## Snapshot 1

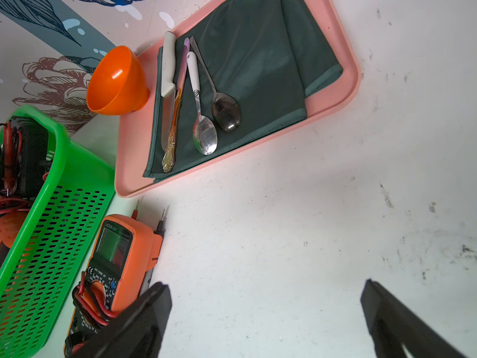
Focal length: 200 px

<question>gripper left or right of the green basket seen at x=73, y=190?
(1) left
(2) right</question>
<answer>(2)</answer>
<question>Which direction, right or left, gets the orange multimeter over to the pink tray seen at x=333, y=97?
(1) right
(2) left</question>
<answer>(1)</answer>
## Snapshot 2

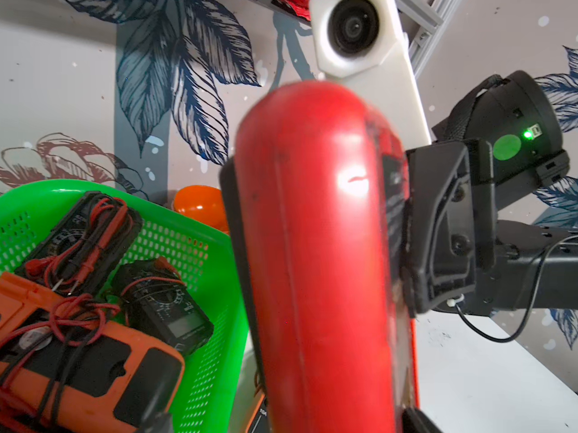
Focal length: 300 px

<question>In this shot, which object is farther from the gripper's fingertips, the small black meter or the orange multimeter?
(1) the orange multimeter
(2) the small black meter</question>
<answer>(2)</answer>
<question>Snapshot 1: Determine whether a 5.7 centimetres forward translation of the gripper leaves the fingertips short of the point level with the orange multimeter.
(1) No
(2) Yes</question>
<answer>(2)</answer>
